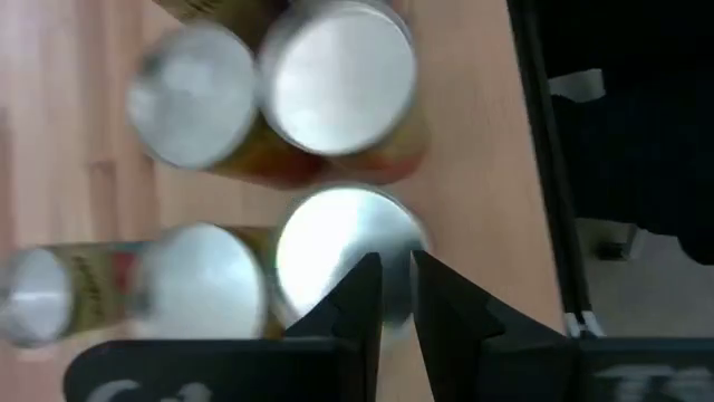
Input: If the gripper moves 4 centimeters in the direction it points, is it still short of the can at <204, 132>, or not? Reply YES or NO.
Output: YES
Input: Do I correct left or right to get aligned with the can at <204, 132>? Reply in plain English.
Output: Left.
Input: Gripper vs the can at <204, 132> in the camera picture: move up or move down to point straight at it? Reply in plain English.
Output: Move up in the image.
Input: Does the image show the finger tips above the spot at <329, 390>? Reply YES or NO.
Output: YES.
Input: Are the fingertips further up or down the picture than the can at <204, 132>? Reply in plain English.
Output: The fingertips are further down in the picture.
